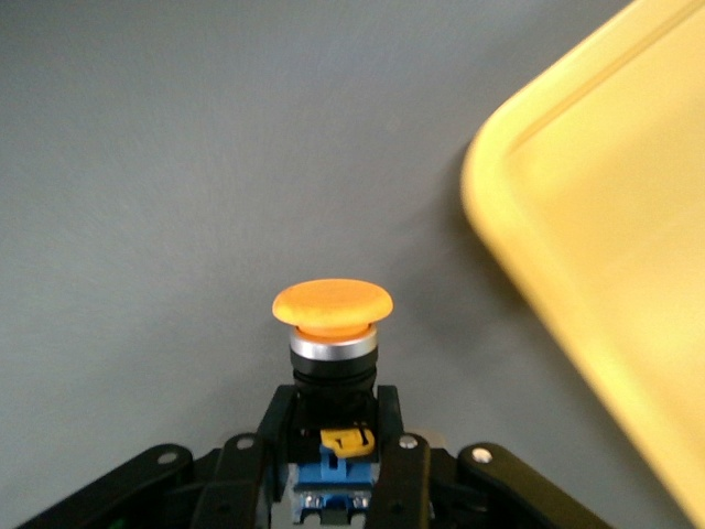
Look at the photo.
- How far is the orange-yellow-capped button at [332, 303] from where the picture was taken (centimeters)?
= 13.6
- How far is the surface at [649, 373] from where the picture was taken (centimeters)?
= 24.0
- How far is the surface at [220, 160] from where the picture was taken (centimeters)?
= 21.6
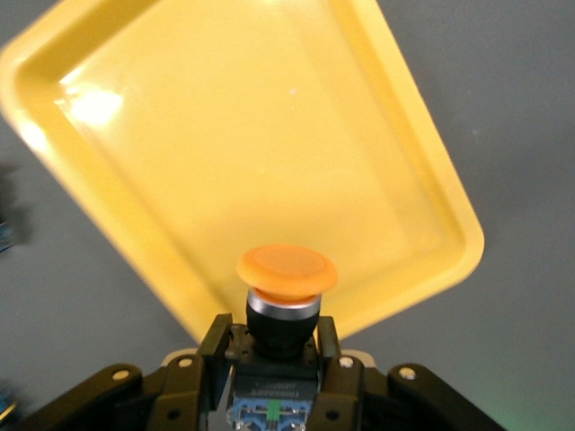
- How far is the orange-yellow-capped button at [286, 269] from where the picture was taken (centimeters)?
= 13.2
- How far is the tray at [269, 135] from where the picture was taken (centimeters)?
= 28.3
- How far is the surface at [154, 259] from where the picture was taken (centimeters)?
= 29.8
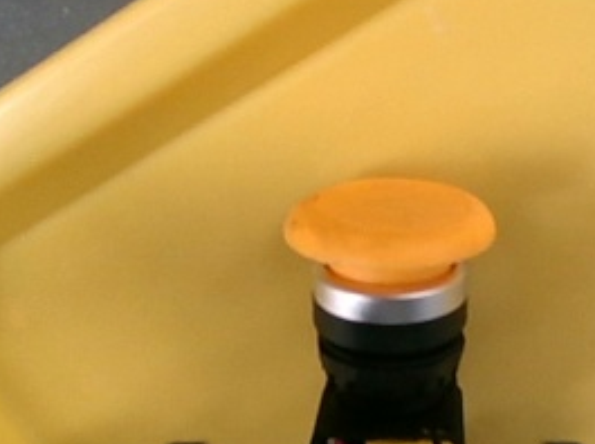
- How far is the yellow-capped button at [385, 386] from where the picture was taken (centimeters)?
= 15.4
- How far is the surface at [434, 137] from where the picture was taken (centimeters)?
= 17.6
- How far is the surface at [403, 245] from where the picture was taken (centimeters)?
= 14.5
